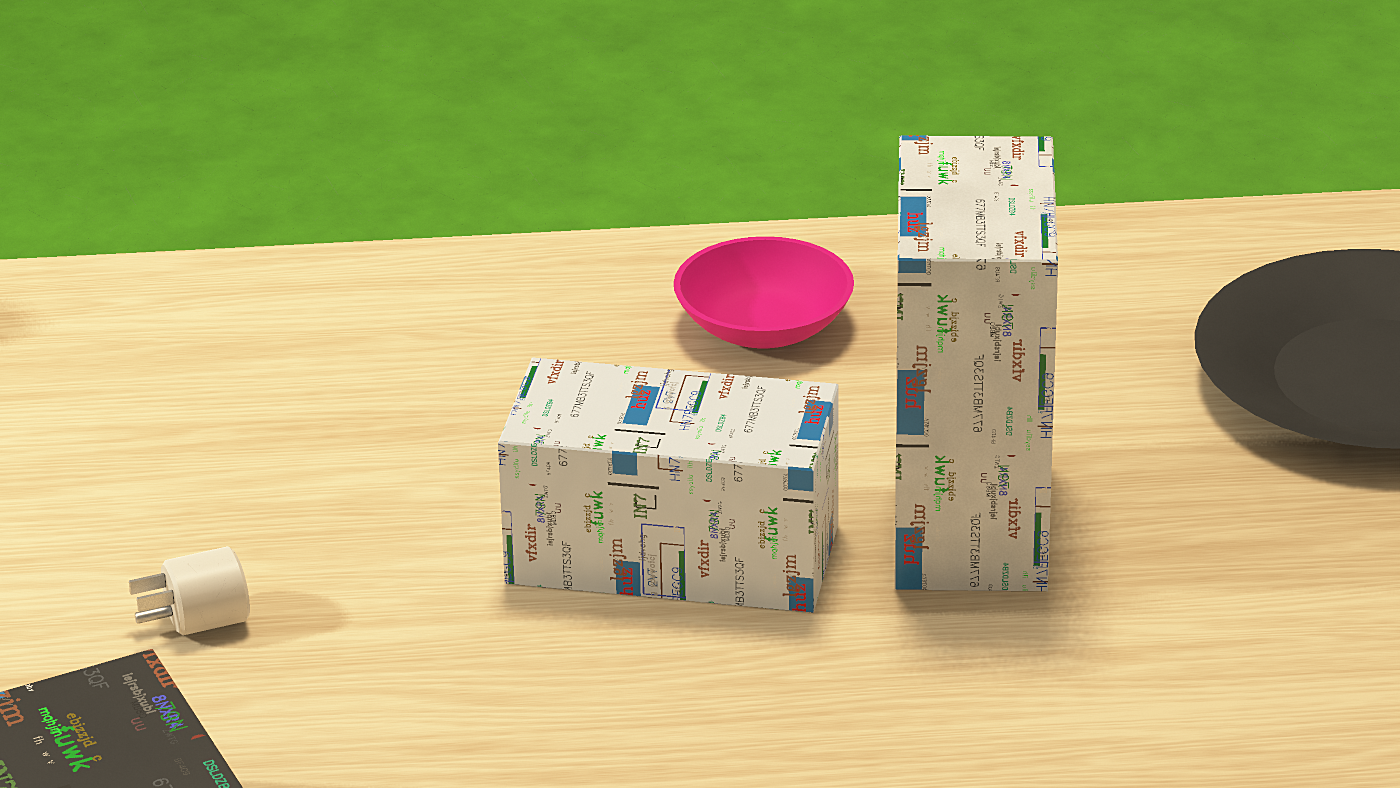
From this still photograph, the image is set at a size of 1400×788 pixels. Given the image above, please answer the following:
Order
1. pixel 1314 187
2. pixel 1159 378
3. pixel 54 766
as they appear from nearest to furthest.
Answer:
pixel 54 766
pixel 1159 378
pixel 1314 187

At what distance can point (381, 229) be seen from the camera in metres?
3.75

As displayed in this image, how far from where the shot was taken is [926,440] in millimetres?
1820

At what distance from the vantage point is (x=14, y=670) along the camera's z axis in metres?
1.82

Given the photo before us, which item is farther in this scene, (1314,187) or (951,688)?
(1314,187)

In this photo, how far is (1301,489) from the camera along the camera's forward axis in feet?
6.30

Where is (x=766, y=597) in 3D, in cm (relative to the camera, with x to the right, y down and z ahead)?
(2.7, 8.3, 184.9)

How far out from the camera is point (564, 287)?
2.07 m

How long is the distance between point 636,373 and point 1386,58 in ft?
7.23

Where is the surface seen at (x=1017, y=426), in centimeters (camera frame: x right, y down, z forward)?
(12.7, 1.3, 181.5)

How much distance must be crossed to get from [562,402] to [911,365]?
0.495 ft

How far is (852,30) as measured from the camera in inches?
158.46

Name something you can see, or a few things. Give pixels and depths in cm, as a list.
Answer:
- bowl (763, 290): 205.2 cm

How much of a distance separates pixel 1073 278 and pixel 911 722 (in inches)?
13.55

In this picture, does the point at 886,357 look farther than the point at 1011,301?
Yes

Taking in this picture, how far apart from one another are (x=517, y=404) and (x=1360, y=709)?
363 mm

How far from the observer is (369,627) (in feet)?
6.06

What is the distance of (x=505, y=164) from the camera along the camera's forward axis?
150.99 inches
